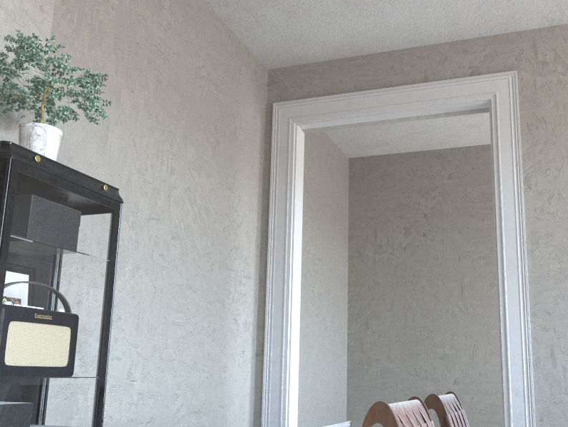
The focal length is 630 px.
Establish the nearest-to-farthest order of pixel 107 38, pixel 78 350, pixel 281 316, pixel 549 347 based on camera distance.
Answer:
pixel 78 350 → pixel 107 38 → pixel 549 347 → pixel 281 316

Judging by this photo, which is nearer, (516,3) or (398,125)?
(516,3)

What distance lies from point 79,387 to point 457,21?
367 cm

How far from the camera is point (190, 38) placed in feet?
14.0

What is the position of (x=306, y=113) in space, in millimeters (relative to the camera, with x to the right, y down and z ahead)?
(187, -812, 5156)

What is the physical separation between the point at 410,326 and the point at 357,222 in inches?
53.0

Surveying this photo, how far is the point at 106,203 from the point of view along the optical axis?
2.37 meters

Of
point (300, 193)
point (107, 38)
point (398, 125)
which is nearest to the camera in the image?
point (107, 38)

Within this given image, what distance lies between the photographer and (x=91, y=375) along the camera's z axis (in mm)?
2226

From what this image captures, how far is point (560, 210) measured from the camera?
4.23 metres

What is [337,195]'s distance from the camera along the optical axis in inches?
277

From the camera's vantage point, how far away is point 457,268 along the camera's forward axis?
6715mm

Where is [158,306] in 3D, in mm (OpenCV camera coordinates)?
(-726, 541, 3705)

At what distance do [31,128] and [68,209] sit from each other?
0.31m

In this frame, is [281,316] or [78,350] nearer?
[78,350]

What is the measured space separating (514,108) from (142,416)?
3.24m

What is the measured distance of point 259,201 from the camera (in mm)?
5093

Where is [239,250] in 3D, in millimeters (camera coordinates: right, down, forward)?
(-331, 278, 4703)

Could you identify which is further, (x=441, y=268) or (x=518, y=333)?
(x=441, y=268)

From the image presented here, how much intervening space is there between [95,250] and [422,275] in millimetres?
5078

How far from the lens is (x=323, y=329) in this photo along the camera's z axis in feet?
20.7

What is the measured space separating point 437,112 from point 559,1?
1125 millimetres

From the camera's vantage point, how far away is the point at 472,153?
6.95 metres
